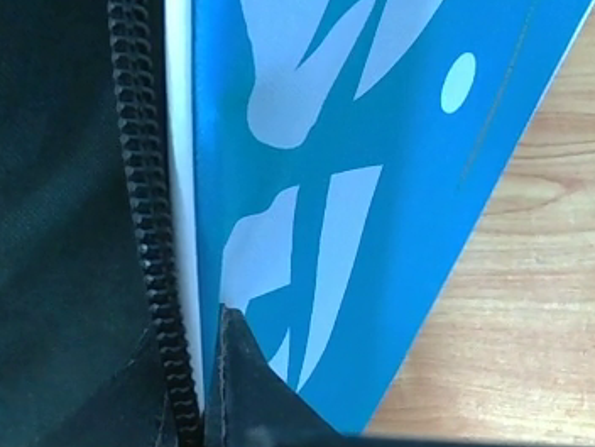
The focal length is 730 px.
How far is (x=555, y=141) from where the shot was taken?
0.262 m

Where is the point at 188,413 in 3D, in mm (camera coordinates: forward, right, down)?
(88, -14, 23)

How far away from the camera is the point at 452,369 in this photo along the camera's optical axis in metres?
0.274

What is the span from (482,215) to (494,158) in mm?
21

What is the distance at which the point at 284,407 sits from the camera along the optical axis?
91 mm

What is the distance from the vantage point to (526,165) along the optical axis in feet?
0.865

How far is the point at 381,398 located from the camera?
0.912 ft

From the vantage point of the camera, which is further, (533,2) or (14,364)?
(14,364)

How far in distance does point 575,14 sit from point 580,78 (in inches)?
0.83

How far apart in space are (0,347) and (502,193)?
199 millimetres

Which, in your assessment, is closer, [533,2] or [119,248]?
[533,2]

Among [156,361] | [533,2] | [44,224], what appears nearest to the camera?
[156,361]

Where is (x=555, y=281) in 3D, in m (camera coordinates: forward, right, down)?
(0.267, 0.088, 0.020)

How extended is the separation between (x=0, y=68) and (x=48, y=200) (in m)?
0.051

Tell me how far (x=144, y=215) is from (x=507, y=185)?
196 mm

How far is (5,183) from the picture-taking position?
26.5cm

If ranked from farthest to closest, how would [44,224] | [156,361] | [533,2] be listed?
1. [44,224]
2. [533,2]
3. [156,361]

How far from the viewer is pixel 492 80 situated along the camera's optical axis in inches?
9.61

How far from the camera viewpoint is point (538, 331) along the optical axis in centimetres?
26.9

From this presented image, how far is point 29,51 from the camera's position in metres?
0.253

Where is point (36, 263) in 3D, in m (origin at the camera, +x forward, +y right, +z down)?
(0.270, -0.101, 0.015)

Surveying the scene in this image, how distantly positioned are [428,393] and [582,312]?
0.060 m
